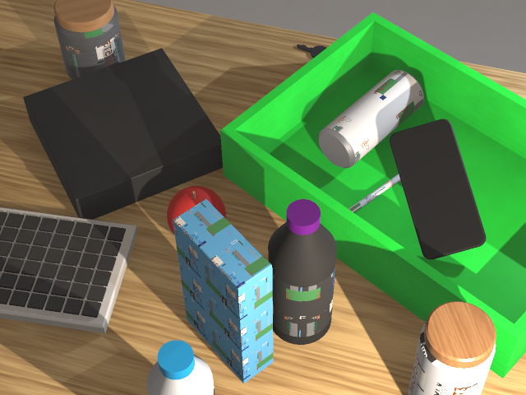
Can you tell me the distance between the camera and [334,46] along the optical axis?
1.132 m

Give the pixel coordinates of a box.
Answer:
[226, 289]

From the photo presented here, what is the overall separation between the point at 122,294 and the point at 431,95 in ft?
1.444

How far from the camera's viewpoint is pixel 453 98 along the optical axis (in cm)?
114.1

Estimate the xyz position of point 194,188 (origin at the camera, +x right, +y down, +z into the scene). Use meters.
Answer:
(-0.072, -0.010, 1.029)

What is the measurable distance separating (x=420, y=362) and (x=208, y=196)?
0.961 feet

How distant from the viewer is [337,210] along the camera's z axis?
982 millimetres

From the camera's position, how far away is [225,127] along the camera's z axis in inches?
41.50

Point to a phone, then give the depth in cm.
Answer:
(437,189), 103.1 cm

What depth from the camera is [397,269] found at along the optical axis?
0.963 metres

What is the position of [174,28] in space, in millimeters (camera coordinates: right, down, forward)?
(-115, -219, 1267)

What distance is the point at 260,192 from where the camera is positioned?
1.072 meters

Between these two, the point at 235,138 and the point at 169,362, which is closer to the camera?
the point at 169,362

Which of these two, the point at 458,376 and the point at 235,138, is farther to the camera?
the point at 235,138

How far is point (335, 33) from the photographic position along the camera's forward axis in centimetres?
252.2

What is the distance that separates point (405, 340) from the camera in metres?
0.973

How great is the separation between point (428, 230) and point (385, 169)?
111 millimetres

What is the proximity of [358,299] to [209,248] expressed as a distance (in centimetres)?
22.7

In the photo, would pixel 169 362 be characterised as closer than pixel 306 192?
Yes
